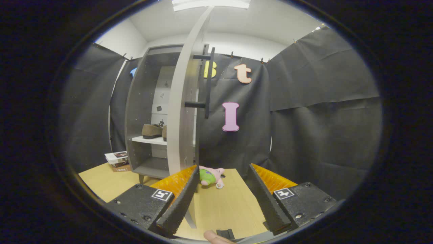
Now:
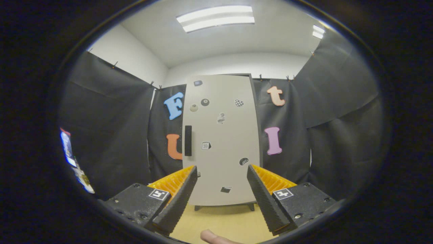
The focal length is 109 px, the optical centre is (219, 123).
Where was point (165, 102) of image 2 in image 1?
[131, 71]
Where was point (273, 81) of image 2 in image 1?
[244, 59]
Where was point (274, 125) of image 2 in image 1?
[234, 101]
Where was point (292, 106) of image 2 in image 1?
[259, 87]
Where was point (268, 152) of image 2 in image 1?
[223, 128]
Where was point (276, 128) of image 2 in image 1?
[236, 105]
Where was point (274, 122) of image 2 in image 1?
[235, 98]
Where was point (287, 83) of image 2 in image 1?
[259, 64]
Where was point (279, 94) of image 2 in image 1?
[247, 72]
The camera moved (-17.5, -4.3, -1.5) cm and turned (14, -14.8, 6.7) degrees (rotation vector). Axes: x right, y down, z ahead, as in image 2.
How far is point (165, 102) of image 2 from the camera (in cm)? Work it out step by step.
Match in image 1: (131, 71)
Lens distortion: too large to triangulate
Estimated depth ≈ 118.9 cm
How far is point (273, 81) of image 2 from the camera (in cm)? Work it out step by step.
Match in image 1: (244, 59)
Lens distortion: too large to triangulate
Estimated depth ≈ 112.1 cm
